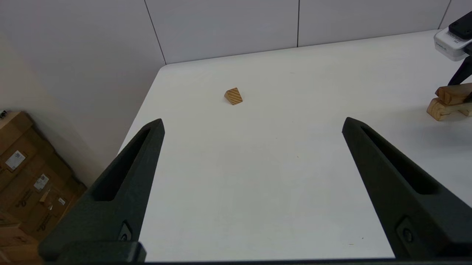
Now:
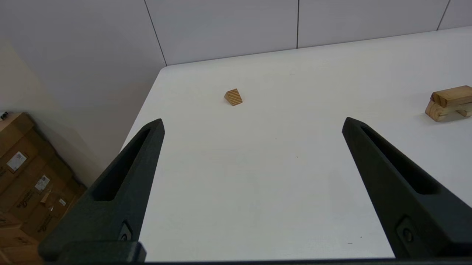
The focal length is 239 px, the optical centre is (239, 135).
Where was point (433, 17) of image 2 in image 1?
[434, 15]
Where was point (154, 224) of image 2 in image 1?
[154, 225]
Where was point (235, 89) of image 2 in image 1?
[235, 88]
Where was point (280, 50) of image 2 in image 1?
[281, 49]
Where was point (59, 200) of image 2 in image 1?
[59, 199]
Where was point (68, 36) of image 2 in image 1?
[67, 34]
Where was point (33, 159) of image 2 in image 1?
[31, 158]
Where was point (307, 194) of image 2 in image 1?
[308, 194]
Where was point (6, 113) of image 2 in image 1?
[4, 112]
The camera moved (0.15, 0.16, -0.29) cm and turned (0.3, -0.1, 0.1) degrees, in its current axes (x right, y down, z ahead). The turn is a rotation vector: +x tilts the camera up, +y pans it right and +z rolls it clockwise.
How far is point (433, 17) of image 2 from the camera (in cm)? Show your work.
Match in image 1: (434, 15)
Lens distortion: small
Corrected for the turn = (434, 15) rotated by (-0.3, 0.1, -0.1) degrees = (434, 16)
Disparity in x = 434 − 433 = 1 px, too small to triangulate
Estimated depth ≈ 65.9 cm
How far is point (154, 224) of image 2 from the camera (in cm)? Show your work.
Match in image 1: (154, 225)
Lens distortion: small
Corrected for the turn = (154, 225) rotated by (-0.3, 0.1, -0.1) degrees = (154, 227)
Disparity in y = 227 − 224 = 3 px, too small to triangulate
Estimated depth ≈ 32.5 cm
